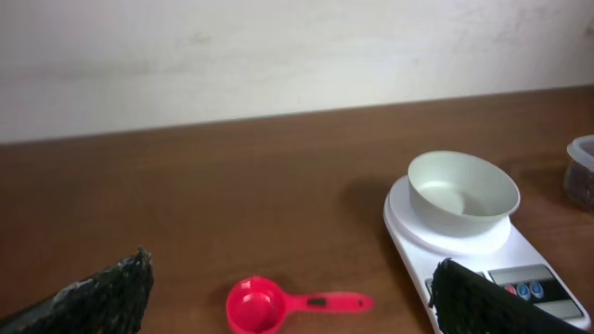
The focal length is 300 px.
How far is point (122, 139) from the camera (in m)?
0.60
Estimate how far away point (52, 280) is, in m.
0.35
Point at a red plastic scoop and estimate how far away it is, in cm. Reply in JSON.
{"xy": [261, 304], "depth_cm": 31.3}
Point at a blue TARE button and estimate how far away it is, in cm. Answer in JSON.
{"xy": [536, 290], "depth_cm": 31.0}
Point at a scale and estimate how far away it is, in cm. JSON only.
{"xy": [496, 253], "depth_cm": 34.1}
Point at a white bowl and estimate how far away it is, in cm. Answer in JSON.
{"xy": [465, 193], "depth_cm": 39.3}
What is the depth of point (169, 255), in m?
0.38
